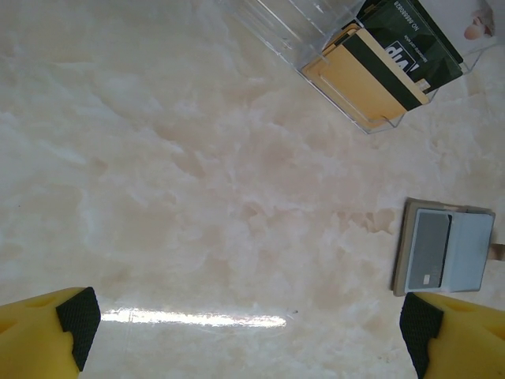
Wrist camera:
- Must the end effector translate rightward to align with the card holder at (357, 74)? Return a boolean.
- True
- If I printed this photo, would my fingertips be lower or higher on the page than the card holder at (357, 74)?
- The fingertips are lower in the photo.
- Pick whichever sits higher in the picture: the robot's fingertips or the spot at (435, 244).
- The spot at (435, 244) is higher in the picture.
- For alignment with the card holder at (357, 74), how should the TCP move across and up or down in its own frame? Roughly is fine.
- Move the gripper 9 cm right and 5 cm up.
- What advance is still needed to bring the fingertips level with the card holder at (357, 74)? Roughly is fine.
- Roughly 19 cm ahead of the tips.
